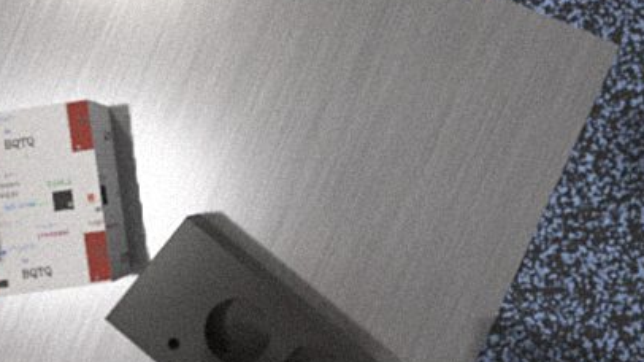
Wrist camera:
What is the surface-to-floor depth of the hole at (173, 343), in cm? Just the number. 0.5
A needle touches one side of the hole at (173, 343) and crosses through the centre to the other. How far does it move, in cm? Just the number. 0.5
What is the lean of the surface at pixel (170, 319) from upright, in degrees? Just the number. 90
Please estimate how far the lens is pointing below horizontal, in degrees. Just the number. 89
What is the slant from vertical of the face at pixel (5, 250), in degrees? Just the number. 90
